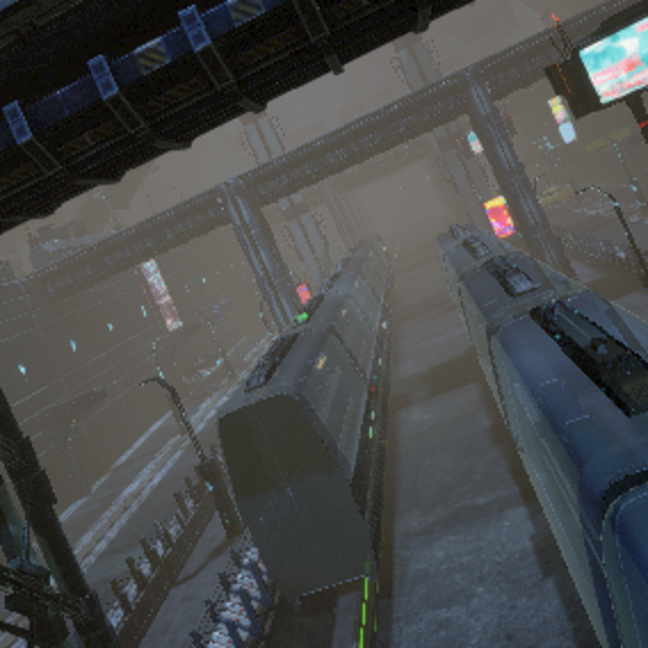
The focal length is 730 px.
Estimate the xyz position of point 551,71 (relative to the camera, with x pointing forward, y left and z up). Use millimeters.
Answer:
(18623, -5637, 6453)

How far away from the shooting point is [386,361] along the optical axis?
35119 mm

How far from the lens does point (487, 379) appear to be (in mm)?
33042

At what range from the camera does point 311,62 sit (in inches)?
381

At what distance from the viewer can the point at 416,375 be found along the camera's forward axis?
38564 mm

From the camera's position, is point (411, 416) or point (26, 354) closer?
point (411, 416)

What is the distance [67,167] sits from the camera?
9809 millimetres

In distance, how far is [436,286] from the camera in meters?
64.0

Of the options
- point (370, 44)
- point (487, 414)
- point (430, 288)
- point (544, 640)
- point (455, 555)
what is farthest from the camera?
point (430, 288)

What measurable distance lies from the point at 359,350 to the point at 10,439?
68.9 feet

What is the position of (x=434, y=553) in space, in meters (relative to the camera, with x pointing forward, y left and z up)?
(20.50, -2.74, -5.88)

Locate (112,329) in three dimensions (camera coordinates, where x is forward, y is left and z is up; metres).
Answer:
(48.84, 14.58, -0.25)

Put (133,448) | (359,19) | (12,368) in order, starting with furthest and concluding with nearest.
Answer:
(133,448), (12,368), (359,19)

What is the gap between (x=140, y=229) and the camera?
39.5m

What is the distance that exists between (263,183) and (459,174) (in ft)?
84.6

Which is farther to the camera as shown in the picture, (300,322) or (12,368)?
(12,368)

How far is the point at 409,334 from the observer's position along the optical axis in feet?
162

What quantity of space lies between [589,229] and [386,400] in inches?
1123

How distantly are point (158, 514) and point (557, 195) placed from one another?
51012 millimetres

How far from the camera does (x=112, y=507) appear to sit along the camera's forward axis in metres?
33.5

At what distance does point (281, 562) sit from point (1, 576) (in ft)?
26.7

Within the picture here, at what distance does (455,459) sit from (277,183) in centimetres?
1872

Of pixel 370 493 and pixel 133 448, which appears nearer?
pixel 370 493
